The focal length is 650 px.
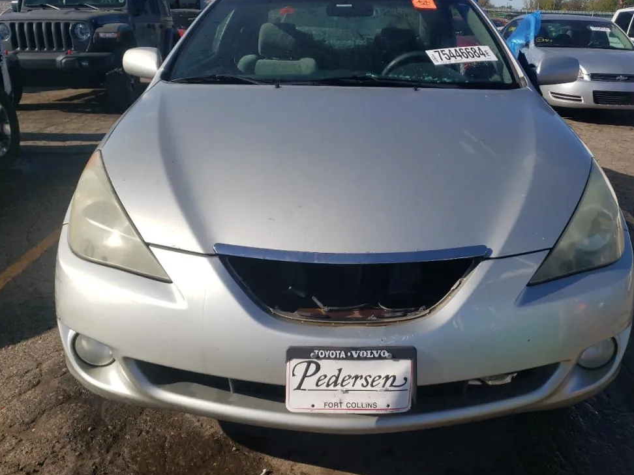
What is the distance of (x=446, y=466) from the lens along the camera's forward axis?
214cm

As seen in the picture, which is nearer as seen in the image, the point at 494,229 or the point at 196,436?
the point at 494,229

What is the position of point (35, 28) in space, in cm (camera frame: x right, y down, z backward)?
(-352, -261, -841)

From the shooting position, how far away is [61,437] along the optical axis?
2.28 metres

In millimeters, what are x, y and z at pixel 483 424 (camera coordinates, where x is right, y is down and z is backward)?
(611, 689, -2340)

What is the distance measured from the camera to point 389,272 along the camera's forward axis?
5.93 feet

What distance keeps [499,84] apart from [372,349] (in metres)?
1.63

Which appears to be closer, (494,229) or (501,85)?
(494,229)

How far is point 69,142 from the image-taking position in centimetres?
693

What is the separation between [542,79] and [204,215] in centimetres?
219

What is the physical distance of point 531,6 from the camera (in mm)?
54334

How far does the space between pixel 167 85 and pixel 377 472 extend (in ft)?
5.98

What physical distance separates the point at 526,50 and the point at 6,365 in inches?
334

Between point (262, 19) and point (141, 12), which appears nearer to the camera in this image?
point (262, 19)

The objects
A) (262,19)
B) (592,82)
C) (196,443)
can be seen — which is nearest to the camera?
(196,443)

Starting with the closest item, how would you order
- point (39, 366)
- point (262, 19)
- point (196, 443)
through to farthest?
point (196, 443)
point (39, 366)
point (262, 19)

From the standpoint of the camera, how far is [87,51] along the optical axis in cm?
831

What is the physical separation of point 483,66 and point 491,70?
0.15ft

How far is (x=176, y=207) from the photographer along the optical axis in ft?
6.22

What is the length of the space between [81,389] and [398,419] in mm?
1404

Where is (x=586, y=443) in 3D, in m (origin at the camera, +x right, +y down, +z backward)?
(0.95, 0.73, -2.22)

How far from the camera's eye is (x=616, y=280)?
1.85 meters

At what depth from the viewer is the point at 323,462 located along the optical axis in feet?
7.16
